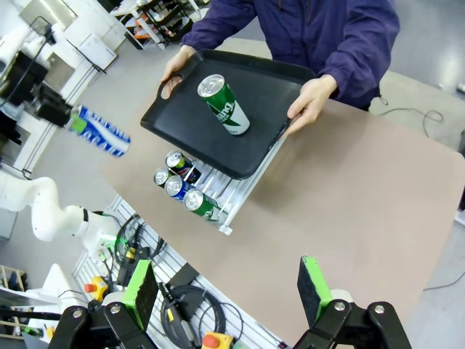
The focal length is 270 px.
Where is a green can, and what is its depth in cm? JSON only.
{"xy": [213, 89], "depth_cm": 44.9}
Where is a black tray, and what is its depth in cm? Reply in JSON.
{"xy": [265, 86], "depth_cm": 57.7}
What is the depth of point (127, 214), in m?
1.06
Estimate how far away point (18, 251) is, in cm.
294.8
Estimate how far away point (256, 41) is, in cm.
230.3
